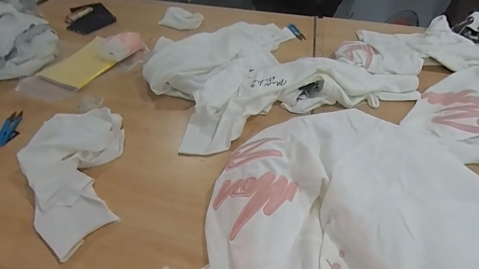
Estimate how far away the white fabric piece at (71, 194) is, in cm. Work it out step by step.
Endpoints: (60, 113), (61, 262)
Real size ~ 30.3 cm
Apparent size = sqrt((61 - 60)**2 + (262 - 113)**2) = 149 px
Focal length ~ 250 px
Depth = focal length * real size / apparent size = 250 * 30.3 / 149 = 50.8 cm
